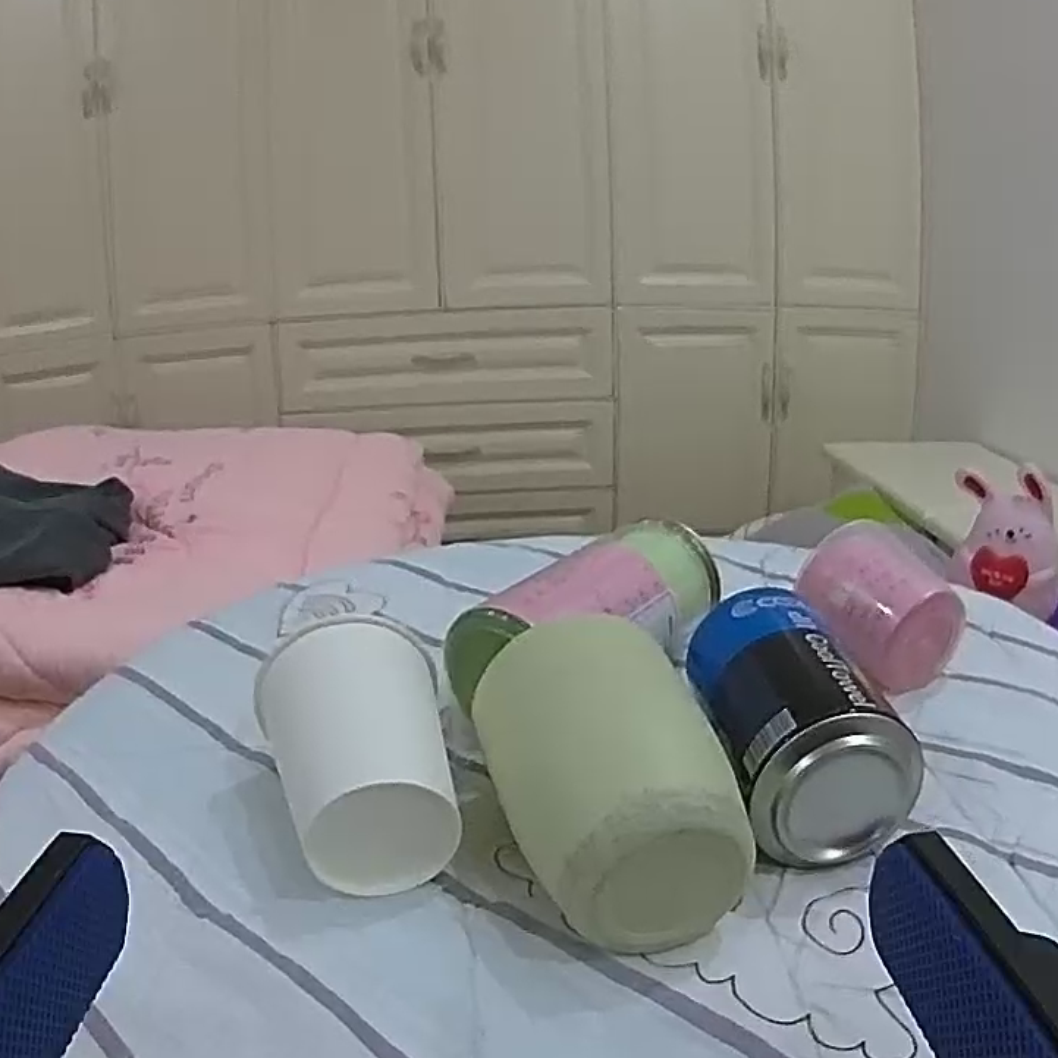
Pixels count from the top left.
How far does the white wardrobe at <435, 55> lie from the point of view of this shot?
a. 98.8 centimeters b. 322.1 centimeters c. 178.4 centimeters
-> c.
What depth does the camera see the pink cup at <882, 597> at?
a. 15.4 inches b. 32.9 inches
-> a.
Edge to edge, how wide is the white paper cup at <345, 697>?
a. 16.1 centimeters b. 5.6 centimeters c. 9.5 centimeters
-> b.
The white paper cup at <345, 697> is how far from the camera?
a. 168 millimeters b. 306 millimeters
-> b.
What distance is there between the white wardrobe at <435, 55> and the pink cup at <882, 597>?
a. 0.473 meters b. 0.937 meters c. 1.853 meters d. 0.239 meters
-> c.
